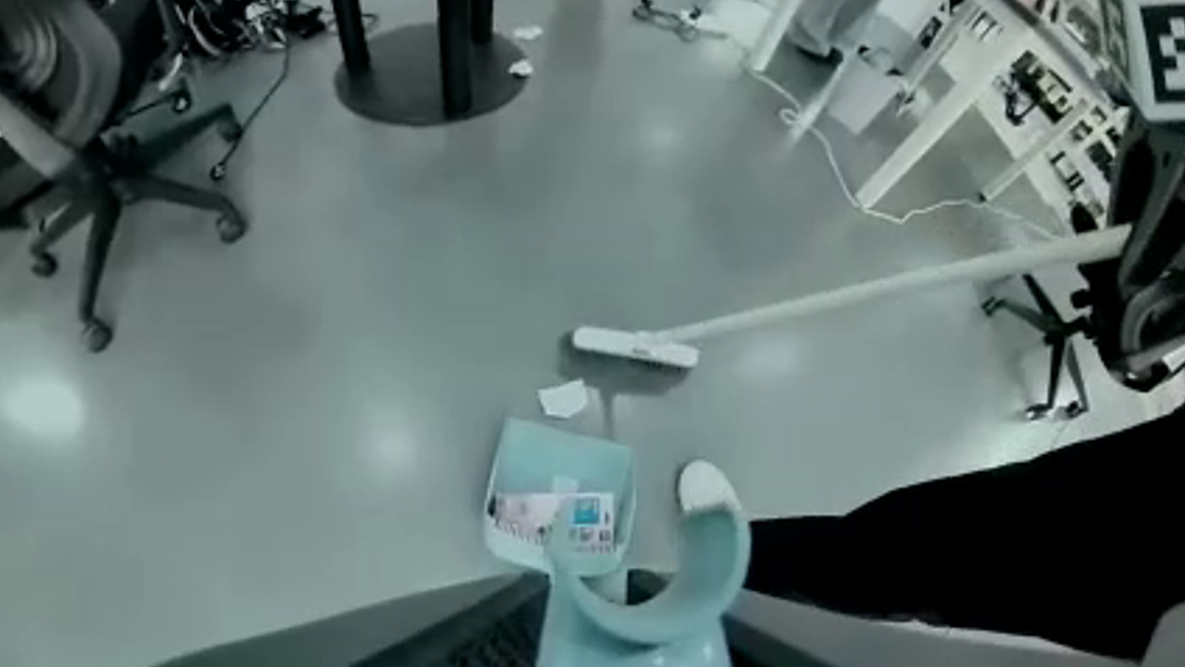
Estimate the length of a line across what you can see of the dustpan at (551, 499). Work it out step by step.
Real span: about 26.5 cm
Edges: (485, 486), (633, 515)
Span in the image = sqrt((633 - 485)^2 + (515 - 486)^2) = 151 px
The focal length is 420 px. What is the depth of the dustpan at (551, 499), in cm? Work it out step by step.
Depth = focal length * real span / span in the image = 420 * 26.5 / 151 = 73.7 cm
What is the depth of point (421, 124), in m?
0.984
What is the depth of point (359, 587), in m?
0.607
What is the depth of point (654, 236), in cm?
98.2
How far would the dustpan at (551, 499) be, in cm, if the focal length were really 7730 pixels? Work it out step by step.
Depth = focal length * real span / span in the image = 7730 * 26.5 / 151 = 1356.6 cm
